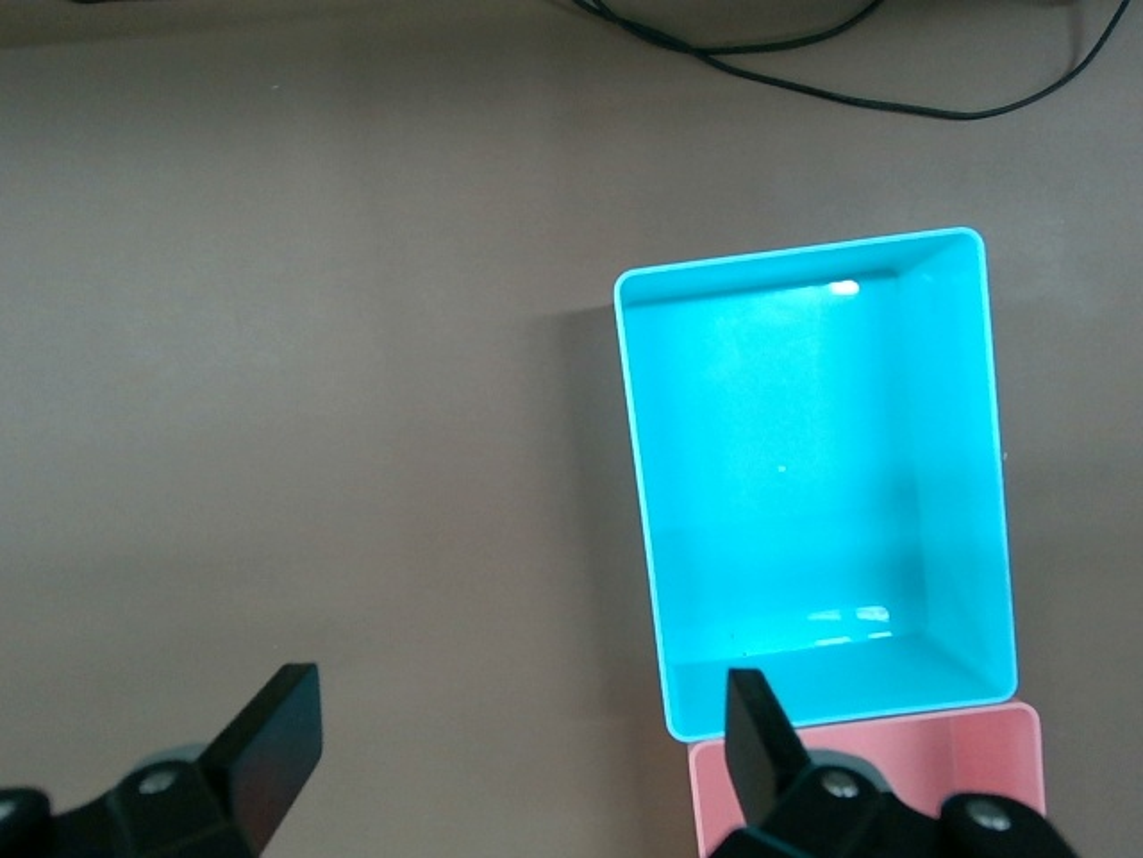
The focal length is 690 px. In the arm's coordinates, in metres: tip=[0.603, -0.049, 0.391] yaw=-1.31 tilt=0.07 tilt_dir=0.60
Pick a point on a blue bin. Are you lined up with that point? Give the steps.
Blue bin: at (811, 385)
Spot straight below the gripper: (568, 480)
Offset right in the image ≈ 0.194 m
Offset up in the image ≈ 0.074 m
Image right, in the arm's axes = (cos(yaw), sin(yaw)) = (cos(-1.31), sin(-1.31)) = (0.258, -0.966)
Image up, in the arm's axes = (-sin(yaw), cos(yaw)) = (0.966, 0.258)
Move = offset right × image right + offset up × image up = 0.194 × (0.258, -0.966) + 0.074 × (0.966, 0.258) = (0.122, -0.168) m
Target = tip + move = (0.603, -0.049) + (0.122, -0.168) = (0.725, -0.217) m
Length of the move = √(0.122² + (-0.168)²) = 0.208 m
Lined up (within 0.02 m)? 0.208 ≥ 0.02, so no
